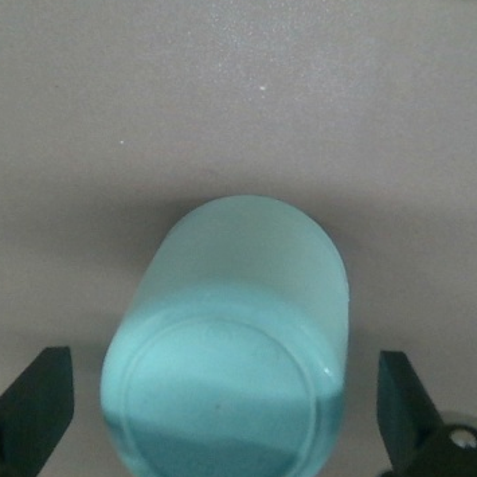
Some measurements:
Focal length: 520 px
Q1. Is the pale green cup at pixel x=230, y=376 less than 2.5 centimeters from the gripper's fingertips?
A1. No.

